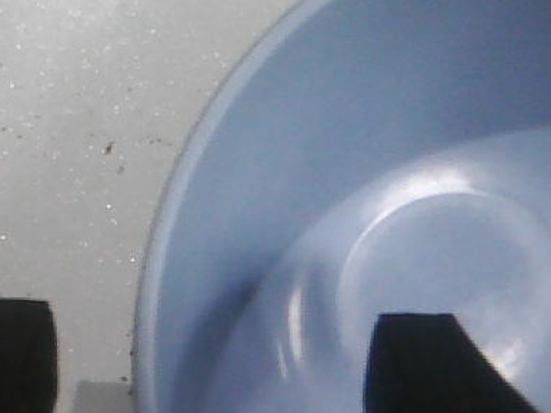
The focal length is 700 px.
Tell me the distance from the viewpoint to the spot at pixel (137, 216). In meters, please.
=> 0.161 m
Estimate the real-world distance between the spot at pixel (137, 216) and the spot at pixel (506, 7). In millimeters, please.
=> 88 mm
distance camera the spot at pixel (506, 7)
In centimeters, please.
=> 13.0 cm
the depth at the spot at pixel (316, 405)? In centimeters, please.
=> 15.5 cm
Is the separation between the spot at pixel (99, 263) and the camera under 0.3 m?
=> yes
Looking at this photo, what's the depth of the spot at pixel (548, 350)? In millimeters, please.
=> 168 mm
